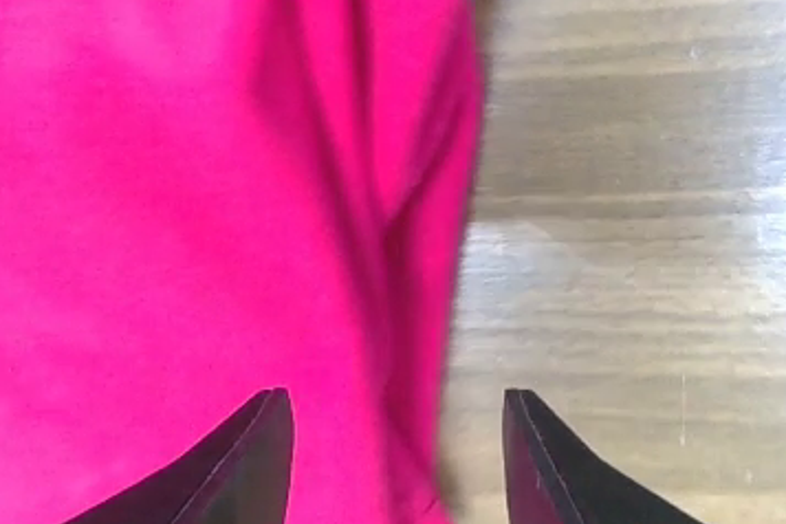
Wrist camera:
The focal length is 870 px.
How distant is the cloth located at 102,84 from the gripper fingertips?

around 8.0 centimetres

